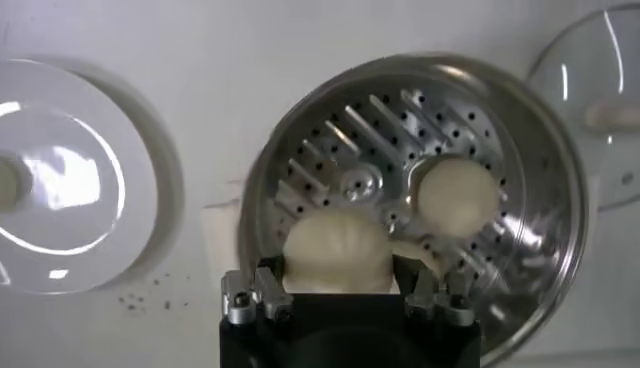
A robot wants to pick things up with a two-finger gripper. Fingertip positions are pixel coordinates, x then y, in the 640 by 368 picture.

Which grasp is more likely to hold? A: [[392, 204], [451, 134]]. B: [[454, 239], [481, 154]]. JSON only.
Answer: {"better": "B", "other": "misses"}

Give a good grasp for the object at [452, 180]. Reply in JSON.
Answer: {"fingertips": [[429, 233], [477, 156]]}

